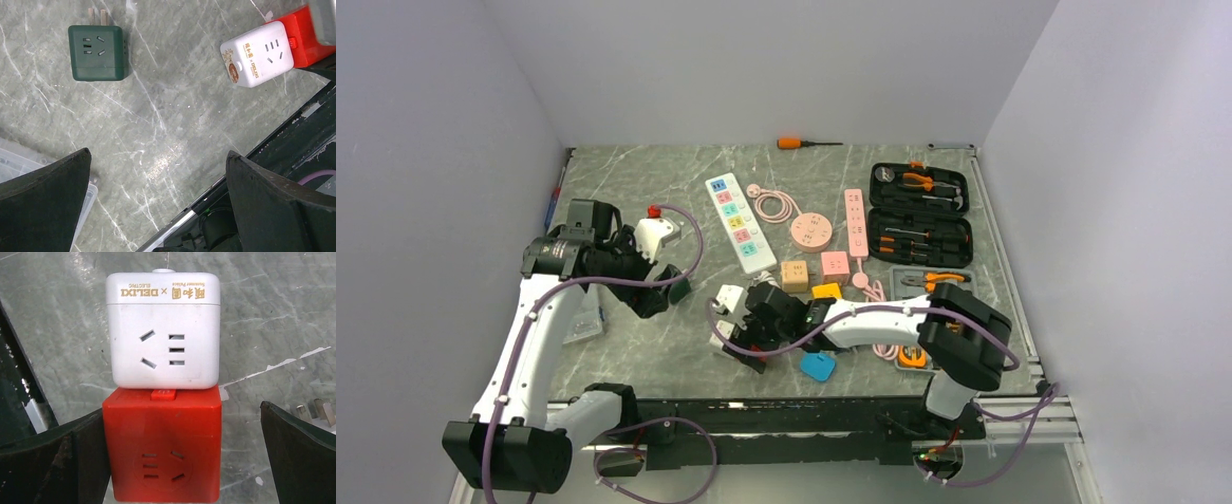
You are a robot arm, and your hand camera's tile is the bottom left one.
Prompt: is the white cube seen at 163,331 thinner than 0.03 m across
Write 1 for yes and 0 for no.
Response: 0

Prompt: Need depth of the white cube seen at 163,331 from the camera.
Response: 0.110 m

Prompt: Distance between the red cube seen at 162,457 and the white cube seen at 163,331 please
Response: 0.061 m

